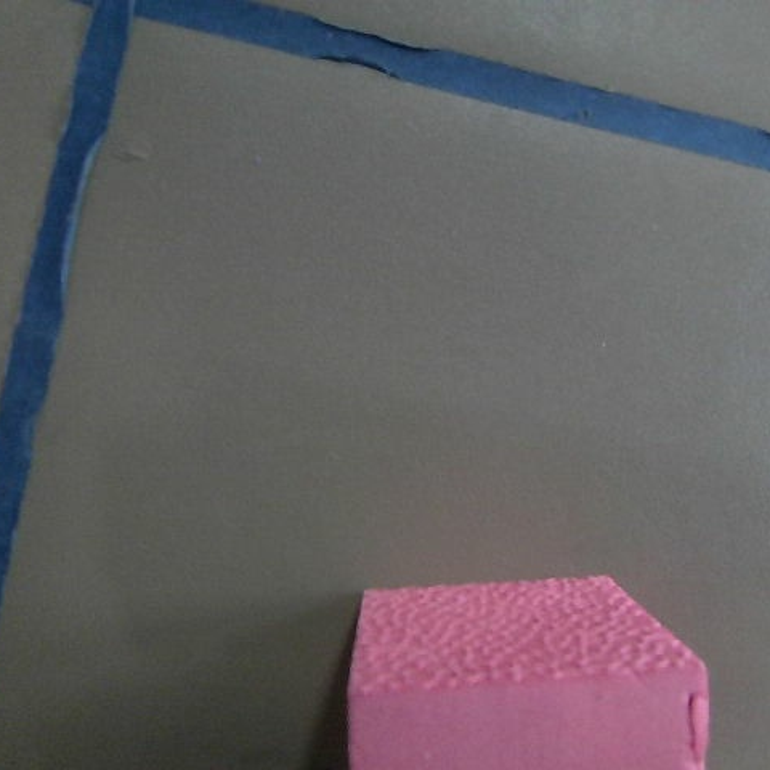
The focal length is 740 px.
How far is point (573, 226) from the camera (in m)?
0.19
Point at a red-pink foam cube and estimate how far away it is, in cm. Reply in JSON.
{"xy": [533, 674], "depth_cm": 12.6}
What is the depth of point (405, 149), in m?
0.18
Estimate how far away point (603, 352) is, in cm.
18.9
